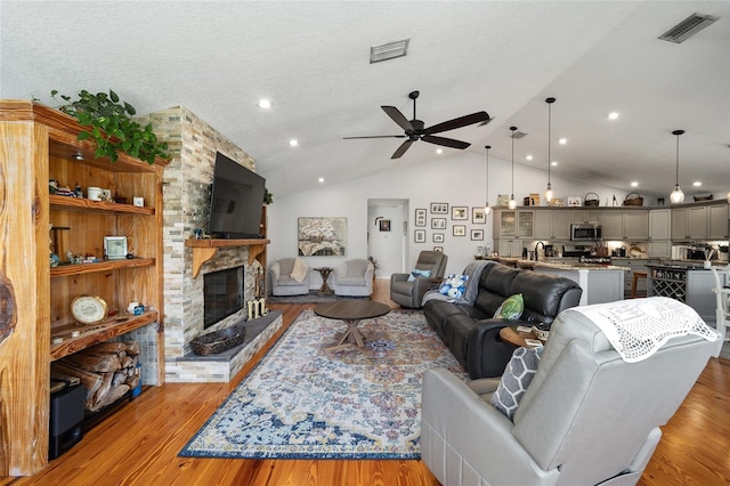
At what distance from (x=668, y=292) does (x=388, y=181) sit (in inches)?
218

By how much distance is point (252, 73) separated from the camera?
2.48 m

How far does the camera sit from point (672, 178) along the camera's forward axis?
662 centimetres

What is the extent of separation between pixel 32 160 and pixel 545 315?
370 centimetres

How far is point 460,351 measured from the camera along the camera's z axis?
2982 millimetres

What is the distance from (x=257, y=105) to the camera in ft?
10.1

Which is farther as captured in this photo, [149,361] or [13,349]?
[149,361]

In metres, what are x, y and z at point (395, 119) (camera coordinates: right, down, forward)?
(0.30, -1.24, 3.23)

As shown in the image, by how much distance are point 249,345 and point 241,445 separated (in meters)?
1.44

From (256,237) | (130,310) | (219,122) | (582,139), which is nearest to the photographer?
(130,310)

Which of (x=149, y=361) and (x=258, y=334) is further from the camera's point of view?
(x=258, y=334)

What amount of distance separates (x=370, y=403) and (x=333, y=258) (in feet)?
18.2

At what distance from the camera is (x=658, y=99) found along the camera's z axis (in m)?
4.13

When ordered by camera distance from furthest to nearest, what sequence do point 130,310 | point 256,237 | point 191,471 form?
point 256,237 > point 130,310 > point 191,471

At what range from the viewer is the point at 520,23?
2.64 metres

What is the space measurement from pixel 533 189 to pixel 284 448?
8061 millimetres

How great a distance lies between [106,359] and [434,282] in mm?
4563

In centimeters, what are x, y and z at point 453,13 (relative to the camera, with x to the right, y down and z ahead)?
(62, -162, 227)

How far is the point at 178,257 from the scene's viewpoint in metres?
2.90

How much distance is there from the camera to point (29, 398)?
176 cm

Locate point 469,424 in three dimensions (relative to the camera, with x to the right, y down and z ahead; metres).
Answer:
(0.44, 0.76, 1.36)

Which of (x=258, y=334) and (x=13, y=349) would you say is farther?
(x=258, y=334)

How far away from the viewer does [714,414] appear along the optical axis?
2363mm
